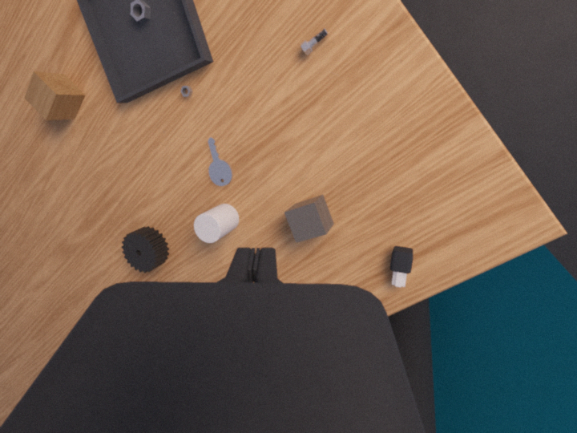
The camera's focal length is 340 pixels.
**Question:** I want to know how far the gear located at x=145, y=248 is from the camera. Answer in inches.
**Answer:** 15.3 in.

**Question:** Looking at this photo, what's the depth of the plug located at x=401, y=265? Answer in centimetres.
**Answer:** 30.1 cm.

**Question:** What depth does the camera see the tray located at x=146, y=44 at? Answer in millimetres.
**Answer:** 335 mm.

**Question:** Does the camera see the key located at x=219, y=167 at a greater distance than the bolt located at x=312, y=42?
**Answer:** Yes.

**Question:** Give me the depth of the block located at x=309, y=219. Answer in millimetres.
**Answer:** 300 mm.

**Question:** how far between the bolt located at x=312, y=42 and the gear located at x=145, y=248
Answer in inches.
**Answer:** 11.0 in.

